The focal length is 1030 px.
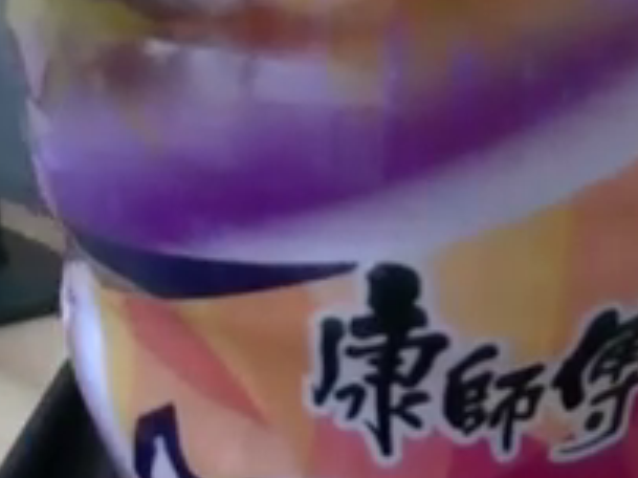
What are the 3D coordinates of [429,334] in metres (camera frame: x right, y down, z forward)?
(0.007, 0.006, 0.068)

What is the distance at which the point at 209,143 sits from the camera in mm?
65

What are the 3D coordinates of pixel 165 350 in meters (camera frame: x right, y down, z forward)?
(-0.011, 0.008, 0.076)

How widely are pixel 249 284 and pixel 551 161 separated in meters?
0.021

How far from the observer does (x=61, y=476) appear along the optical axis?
0.097 metres

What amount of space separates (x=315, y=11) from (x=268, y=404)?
0.094 ft

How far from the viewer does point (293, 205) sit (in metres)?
0.065

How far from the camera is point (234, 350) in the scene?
7.2 cm

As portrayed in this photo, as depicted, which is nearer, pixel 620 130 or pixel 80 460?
pixel 620 130

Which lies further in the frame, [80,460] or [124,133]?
[80,460]

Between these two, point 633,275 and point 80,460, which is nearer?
point 633,275

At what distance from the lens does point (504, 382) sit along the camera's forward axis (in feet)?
0.231

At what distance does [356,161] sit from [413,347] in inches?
0.54

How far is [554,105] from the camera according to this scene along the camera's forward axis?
61mm

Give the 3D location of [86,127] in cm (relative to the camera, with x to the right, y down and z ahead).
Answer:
(-1.5, -0.7, 7.0)

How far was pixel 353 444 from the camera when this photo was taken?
7.4cm

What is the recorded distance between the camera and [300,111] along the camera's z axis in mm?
62

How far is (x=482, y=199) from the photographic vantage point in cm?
6.3

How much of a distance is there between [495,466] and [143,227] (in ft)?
0.100

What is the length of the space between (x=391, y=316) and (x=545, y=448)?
1.7 cm
